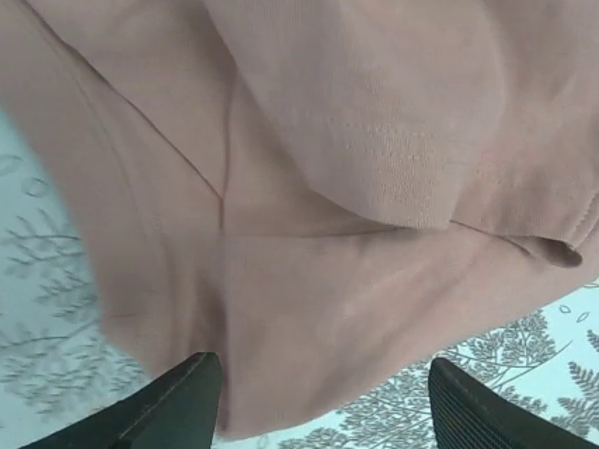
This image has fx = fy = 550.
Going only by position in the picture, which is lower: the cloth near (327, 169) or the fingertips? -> The fingertips.
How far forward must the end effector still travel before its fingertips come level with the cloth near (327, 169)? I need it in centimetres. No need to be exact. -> 5 cm.
